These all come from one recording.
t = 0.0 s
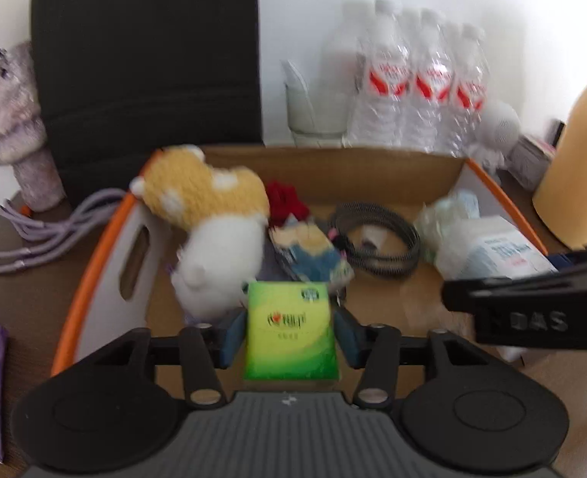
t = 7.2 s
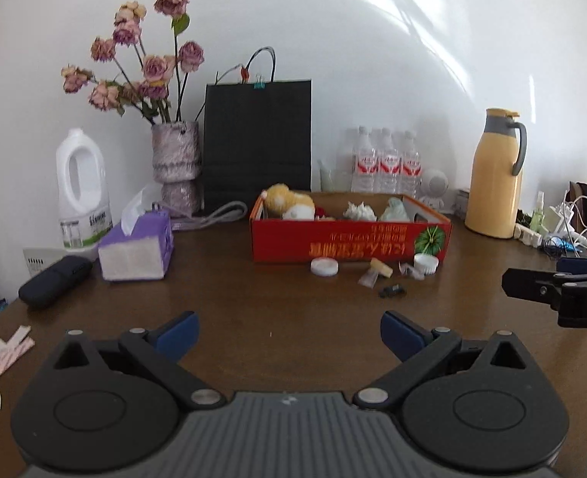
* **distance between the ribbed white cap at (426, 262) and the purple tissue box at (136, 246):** 42.4cm.
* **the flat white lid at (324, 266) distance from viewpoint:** 40.8cm.
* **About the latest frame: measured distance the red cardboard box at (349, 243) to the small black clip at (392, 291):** 10.7cm.
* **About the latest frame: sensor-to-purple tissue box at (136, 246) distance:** 35.3cm.
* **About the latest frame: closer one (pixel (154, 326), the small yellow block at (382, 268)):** Pixel (154, 326).
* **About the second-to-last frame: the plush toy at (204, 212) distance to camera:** 18.8cm.
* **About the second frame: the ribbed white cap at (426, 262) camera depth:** 40.8cm.
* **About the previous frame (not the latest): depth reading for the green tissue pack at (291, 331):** 13.2cm.
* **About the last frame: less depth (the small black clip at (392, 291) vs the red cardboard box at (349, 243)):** The small black clip.
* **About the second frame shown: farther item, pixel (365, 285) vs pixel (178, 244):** Pixel (178, 244).
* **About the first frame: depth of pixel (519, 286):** 9.4cm.
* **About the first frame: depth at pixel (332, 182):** 27.8cm.
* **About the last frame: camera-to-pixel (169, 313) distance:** 30.5cm.
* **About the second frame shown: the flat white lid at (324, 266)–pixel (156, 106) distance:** 53.3cm.
